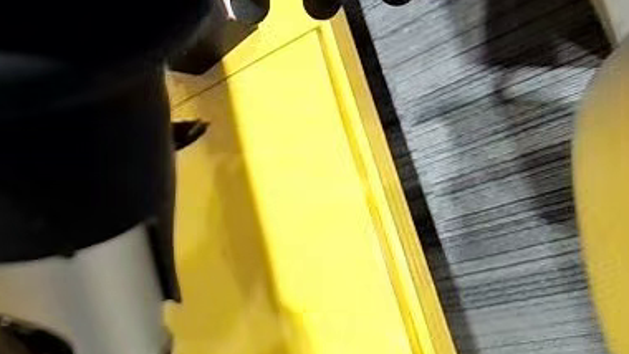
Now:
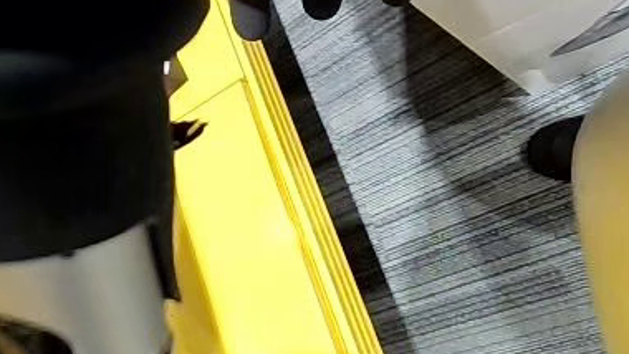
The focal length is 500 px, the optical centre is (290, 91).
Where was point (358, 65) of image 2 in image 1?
[431, 28]
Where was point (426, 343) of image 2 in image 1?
[480, 317]
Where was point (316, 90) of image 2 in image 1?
[384, 52]
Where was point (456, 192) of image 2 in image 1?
[527, 166]
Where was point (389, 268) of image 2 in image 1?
[447, 239]
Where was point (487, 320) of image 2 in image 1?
[550, 299]
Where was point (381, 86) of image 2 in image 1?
[455, 51]
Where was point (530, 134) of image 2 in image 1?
hidden
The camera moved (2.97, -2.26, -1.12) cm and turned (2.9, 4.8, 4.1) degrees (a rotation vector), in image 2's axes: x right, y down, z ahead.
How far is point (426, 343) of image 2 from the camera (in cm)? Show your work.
Match in image 1: (480, 317)
Lens distortion: small
Corrected for the turn = (480, 317) rotated by (-2.9, -4.8, -4.1) degrees = (454, 328)
Disparity in x = 454 − 426 = 28 px
Pixels from centre = 454 − 290 = 164 px
Depth = (focal length × move right − pixels from centre × move ahead) / disparity = (500 × 2.97 − 164 × (-1.12)) / 28 = (1485 − (-183.68)) / 28 = 1668.68 / 28 = 59.6 cm
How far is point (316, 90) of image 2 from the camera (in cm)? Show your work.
Match in image 1: (384, 52)
Lens distortion: small
Corrected for the turn = (384, 52) rotated by (-2.9, -4.8, -4.1) degrees = (339, 73)
Disparity in x = 339 − 316 = 23 px
Pixels from centre = 339 − 290 = 49 px
Depth = (focal length × move right − pixels from centre × move ahead) / disparity = (500 × 2.97 − 49 × (-1.12)) / 23 = (1485 − (-54.88)) / 23 = 1539.88 / 23 = 67.0 cm
